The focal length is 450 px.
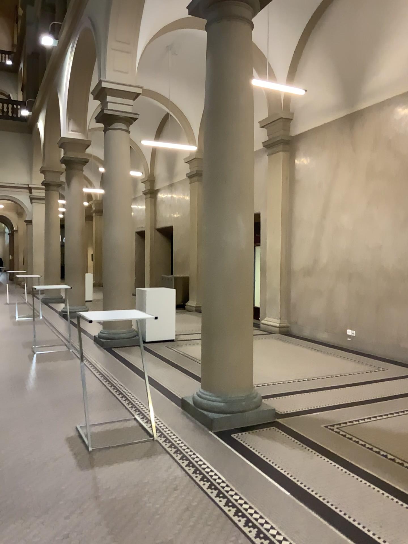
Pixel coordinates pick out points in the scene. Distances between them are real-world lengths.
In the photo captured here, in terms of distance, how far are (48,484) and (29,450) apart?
642 millimetres

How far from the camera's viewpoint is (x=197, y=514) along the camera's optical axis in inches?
113

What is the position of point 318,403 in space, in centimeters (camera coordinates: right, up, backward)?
(124, -148, -488)

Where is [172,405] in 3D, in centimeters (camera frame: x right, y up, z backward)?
(-33, -148, -482)

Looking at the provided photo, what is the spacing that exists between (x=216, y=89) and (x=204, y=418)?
3.19 m

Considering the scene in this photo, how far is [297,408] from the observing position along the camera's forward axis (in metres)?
4.78

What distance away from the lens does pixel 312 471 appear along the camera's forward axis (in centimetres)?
343

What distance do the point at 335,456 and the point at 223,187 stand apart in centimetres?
259

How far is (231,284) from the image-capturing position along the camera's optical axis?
14.5 ft

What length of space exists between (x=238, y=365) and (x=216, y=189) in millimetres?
1738

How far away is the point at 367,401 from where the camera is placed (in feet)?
16.1

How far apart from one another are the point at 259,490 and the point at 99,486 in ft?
3.65

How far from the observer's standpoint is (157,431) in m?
4.20

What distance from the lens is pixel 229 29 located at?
4.42 metres

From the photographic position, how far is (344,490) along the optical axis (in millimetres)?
3152

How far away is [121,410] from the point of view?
4.72 meters

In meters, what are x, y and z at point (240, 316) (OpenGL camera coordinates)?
(0.36, -0.49, -4.43)
